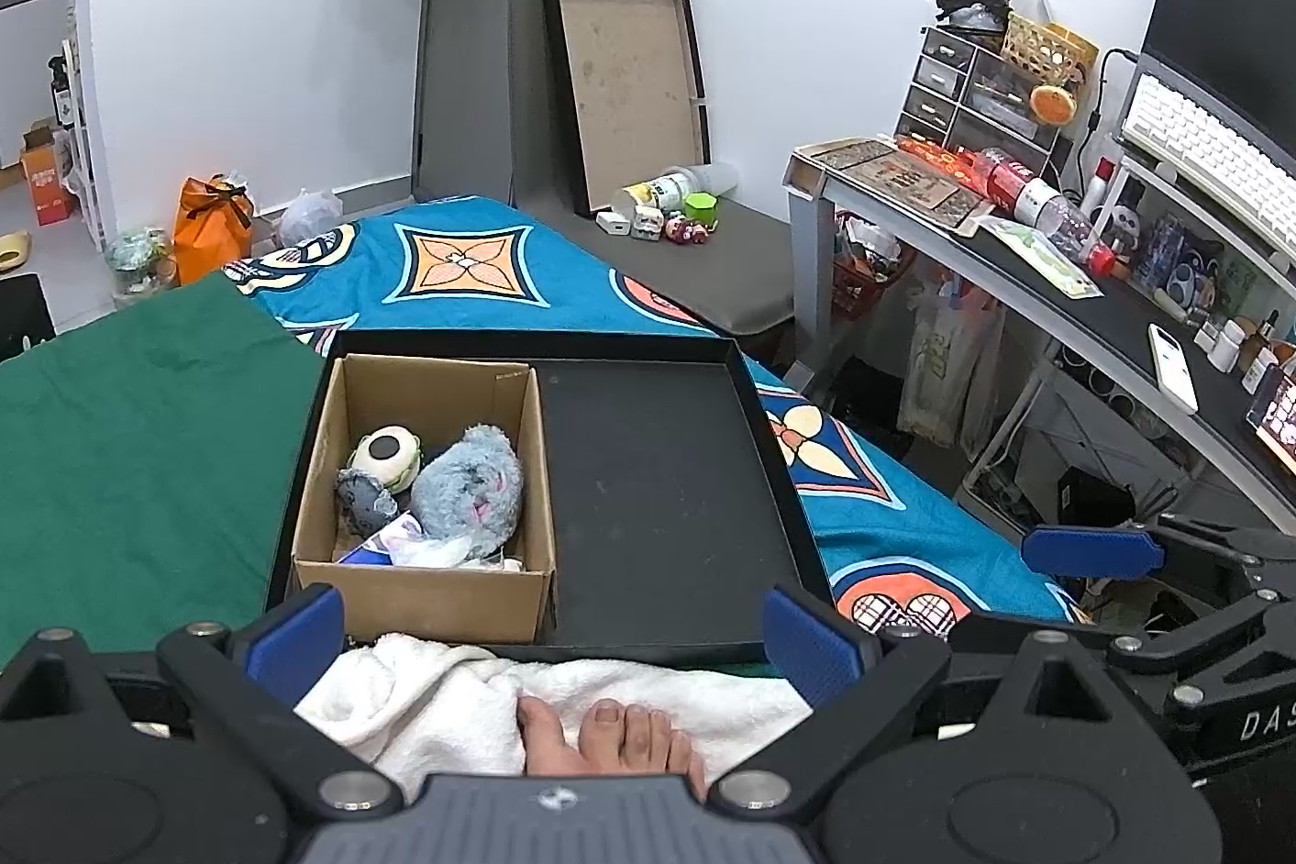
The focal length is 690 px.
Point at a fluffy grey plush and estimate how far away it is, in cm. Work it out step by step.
Position in the image: (470, 492)
Endpoints: (440, 455), (510, 535)
Apparent size = √((510 - 440)² + (535 - 455)²) = 106 px
Physical size ≈ 7.4 cm
Distance from the camera = focal length · physical size / apparent size = 690 · 7.4 / 106 = 48.2 cm
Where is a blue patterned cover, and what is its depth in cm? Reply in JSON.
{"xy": [450, 263], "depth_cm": 82.6}
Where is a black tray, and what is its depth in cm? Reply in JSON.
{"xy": [680, 520], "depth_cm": 56.0}
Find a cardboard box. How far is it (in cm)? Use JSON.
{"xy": [52, 202], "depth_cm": 164.8}
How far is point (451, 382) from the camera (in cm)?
52.8
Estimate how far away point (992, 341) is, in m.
0.81
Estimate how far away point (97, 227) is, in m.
1.50
